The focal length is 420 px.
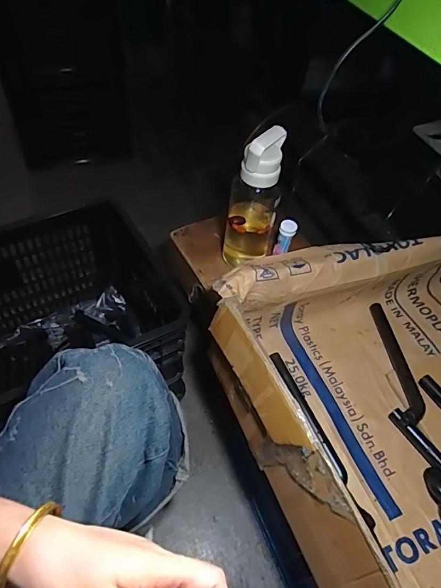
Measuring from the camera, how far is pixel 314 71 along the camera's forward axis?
4.391 feet

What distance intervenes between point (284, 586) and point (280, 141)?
75.7cm

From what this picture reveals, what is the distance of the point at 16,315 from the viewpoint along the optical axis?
989 mm

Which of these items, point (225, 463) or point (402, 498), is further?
point (225, 463)

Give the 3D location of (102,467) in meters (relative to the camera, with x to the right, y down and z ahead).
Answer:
(-0.126, 0.185, 0.451)

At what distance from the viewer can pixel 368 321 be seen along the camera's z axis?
2.637 ft

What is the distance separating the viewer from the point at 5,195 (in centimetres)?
149.3

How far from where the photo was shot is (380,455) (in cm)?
66.7

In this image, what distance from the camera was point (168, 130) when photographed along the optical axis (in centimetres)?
163.8

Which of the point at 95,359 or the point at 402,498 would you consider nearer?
the point at 95,359

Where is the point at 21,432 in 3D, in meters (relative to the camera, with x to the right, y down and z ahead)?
(-0.211, 0.146, 0.448)

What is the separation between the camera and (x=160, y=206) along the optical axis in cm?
184.6

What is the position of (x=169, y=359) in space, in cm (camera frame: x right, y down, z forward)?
(-9.3, 12.0, 77.0)

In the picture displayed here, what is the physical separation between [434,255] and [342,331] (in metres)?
0.21

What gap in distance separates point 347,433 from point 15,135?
49.74 inches

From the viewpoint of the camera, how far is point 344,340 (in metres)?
0.79

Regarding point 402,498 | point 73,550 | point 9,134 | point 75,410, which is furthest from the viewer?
point 9,134

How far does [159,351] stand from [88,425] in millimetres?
285

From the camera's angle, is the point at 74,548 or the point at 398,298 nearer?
the point at 74,548

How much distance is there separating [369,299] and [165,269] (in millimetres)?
465

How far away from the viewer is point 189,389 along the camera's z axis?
0.94 meters

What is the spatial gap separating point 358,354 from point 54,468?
54.7 centimetres

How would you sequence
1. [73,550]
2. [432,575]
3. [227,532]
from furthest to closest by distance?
[227,532], [432,575], [73,550]
